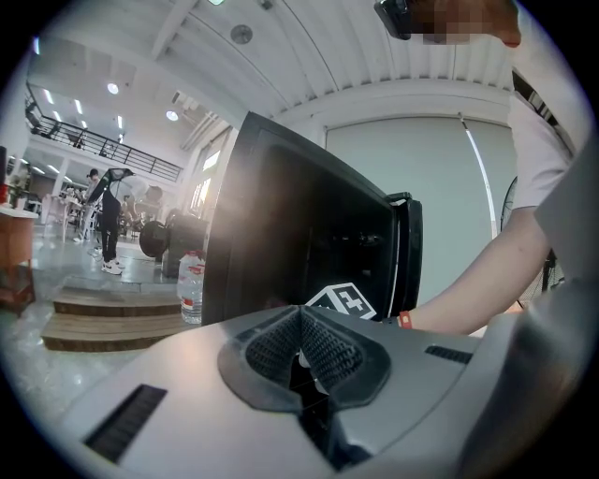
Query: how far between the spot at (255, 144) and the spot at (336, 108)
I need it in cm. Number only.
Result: 214.7
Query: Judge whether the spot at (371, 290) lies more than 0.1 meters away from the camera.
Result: Yep.
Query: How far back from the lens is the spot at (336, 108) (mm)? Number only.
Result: 1450
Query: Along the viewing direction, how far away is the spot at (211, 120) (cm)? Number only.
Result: 373.7
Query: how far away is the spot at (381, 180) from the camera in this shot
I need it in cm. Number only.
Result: 131.9
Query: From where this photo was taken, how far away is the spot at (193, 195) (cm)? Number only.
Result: 435.0
